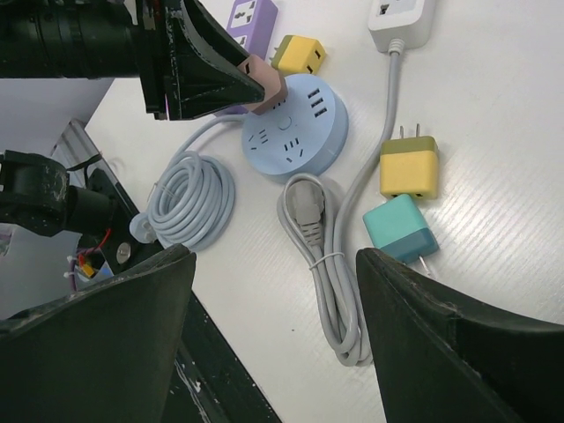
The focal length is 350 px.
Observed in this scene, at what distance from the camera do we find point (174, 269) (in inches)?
4.87

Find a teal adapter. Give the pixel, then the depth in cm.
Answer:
(398, 227), 25.5 cm

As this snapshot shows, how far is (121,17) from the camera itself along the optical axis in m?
0.23

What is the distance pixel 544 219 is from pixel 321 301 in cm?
16.5

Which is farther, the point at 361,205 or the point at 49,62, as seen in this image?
the point at 361,205

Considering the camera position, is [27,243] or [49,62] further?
[27,243]

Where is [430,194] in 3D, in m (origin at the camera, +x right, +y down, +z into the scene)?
(0.112, -0.011, 0.256)

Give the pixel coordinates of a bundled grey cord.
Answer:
(317, 256)

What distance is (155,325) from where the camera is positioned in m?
0.10

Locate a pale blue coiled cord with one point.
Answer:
(189, 198)

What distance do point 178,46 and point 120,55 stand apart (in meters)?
0.04

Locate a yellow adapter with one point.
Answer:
(410, 168)

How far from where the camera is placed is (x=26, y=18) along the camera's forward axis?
216 mm

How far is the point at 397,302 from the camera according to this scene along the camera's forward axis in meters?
0.10

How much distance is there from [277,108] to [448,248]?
0.20 m

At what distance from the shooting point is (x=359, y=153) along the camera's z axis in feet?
1.04

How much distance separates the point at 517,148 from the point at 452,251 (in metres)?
0.09

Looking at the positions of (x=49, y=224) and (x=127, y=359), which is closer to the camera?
(x=127, y=359)

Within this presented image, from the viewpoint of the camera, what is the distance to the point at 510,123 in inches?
10.05

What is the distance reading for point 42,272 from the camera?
23.21 inches

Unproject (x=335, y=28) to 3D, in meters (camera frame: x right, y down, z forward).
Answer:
(0.060, -0.195, 0.372)
